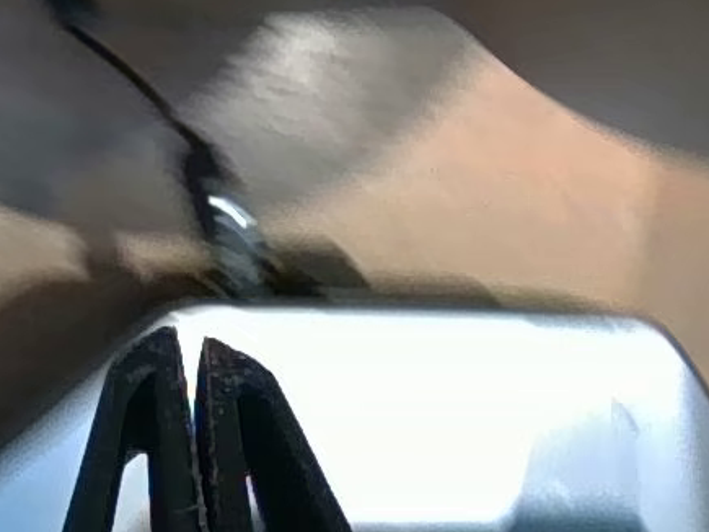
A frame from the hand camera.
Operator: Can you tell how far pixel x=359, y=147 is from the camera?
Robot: 78 cm
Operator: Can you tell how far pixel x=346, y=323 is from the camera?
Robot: 50 cm
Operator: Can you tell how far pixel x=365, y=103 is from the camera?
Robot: 78 cm
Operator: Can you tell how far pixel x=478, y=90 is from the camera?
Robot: 81 cm
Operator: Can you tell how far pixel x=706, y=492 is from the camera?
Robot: 58 cm
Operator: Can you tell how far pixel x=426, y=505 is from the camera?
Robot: 52 cm
